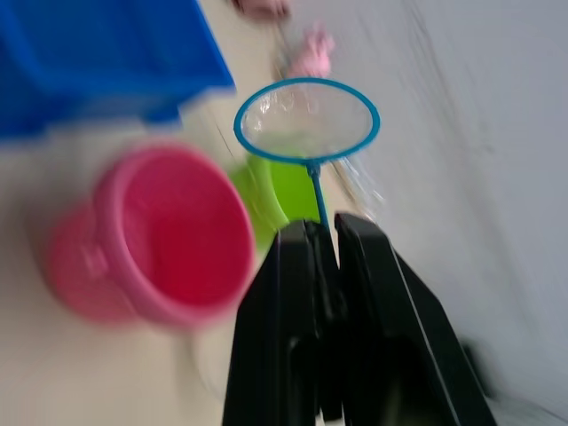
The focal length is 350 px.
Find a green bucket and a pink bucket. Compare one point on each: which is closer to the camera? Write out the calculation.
Green bucket: at (267, 203), depth ≈ 30.9 cm
Pink bucket: at (158, 250), depth ≈ 26.9 cm
Depths: 26.9 < 30.9
Closer to the camera: pink bucket
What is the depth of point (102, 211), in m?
0.17
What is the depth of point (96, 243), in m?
0.17
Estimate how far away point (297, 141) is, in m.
0.18
